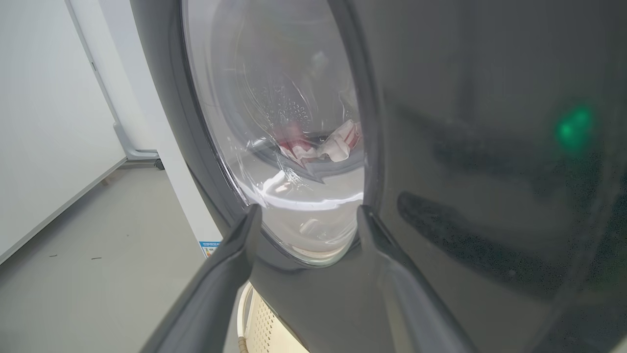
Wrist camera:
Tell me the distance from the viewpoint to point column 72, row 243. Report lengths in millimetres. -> 645
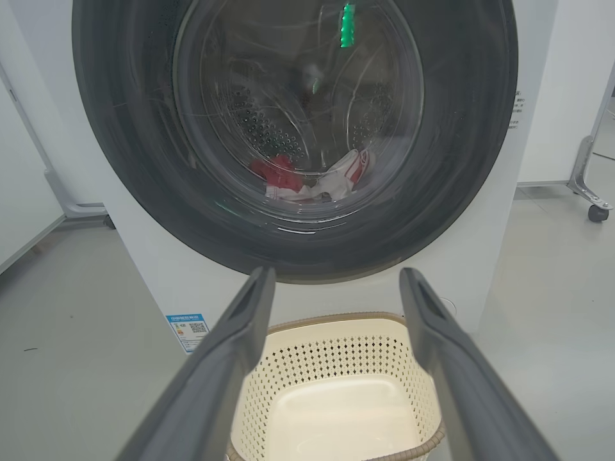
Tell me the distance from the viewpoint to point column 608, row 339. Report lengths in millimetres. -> 536
